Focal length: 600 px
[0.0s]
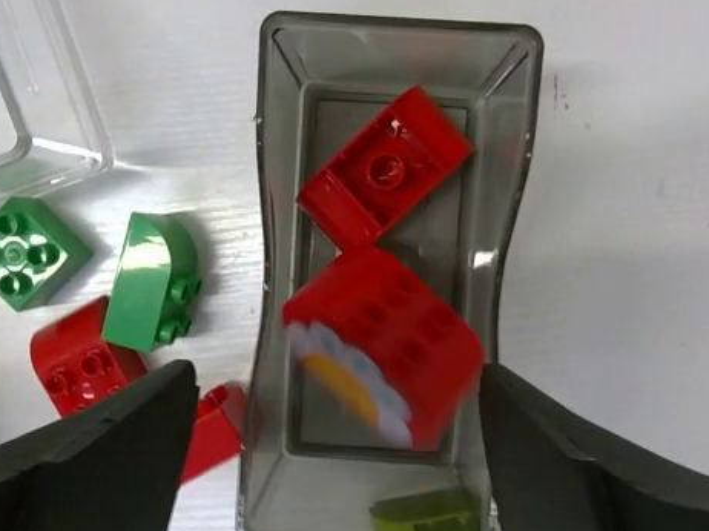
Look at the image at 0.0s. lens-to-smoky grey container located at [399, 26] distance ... 174 millimetres.
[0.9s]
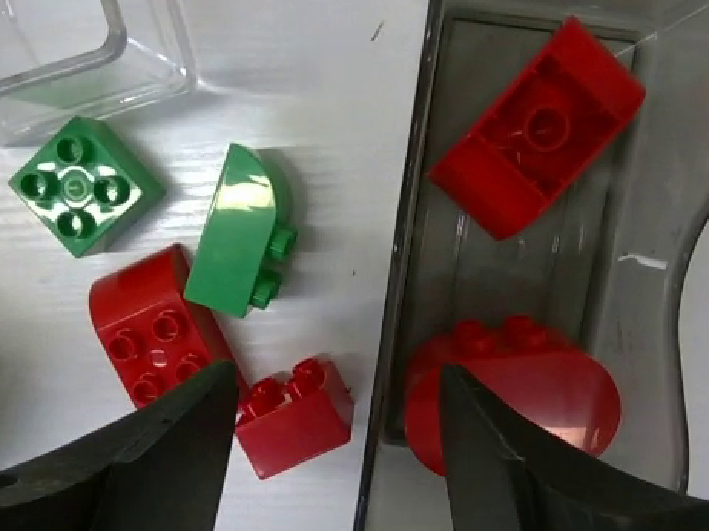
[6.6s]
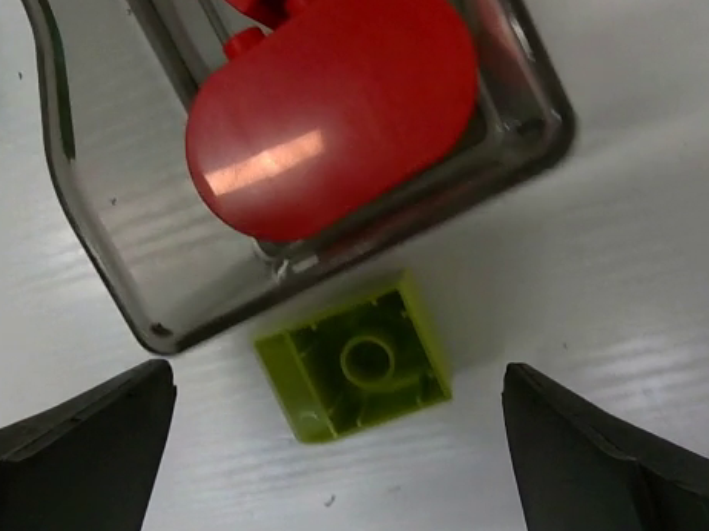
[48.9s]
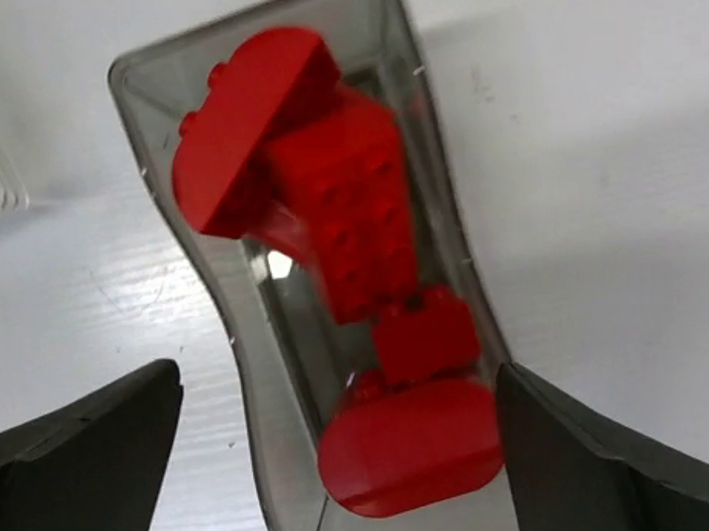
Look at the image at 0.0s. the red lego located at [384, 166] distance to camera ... 213 millimetres.
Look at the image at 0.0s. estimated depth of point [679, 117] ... 231 millimetres.
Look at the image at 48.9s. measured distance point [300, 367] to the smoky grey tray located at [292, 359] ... 4 millimetres.
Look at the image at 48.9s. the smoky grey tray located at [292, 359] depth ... 223 millimetres.
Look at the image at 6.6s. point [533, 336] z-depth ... 157 millimetres.
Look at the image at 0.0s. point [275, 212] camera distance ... 202 millimetres.
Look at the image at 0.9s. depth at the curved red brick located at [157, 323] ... 190 millimetres.
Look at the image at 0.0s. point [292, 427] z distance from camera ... 244 millimetres.
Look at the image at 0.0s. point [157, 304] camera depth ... 212 millimetres.
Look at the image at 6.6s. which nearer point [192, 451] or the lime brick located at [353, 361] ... The lime brick located at [353, 361].
